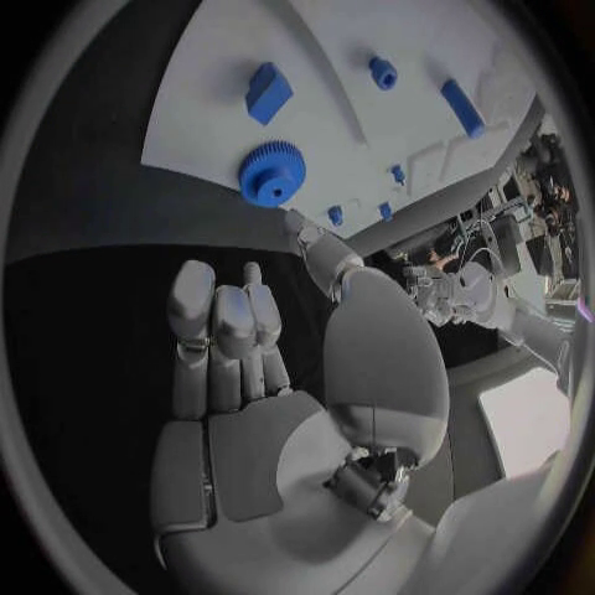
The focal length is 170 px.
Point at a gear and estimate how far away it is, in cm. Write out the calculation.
Pixel: (274, 172)
Opposite edges: (271, 141), (271, 206)
Span in pixels = 206 - 141 = 65 px
Physical span: about 4.9 cm
Distance = focal length * physical span / span in pixels = 170 * 4.9 / 65 = 12.8 cm
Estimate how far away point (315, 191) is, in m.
0.19
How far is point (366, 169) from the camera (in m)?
0.17
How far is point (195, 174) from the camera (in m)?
0.11
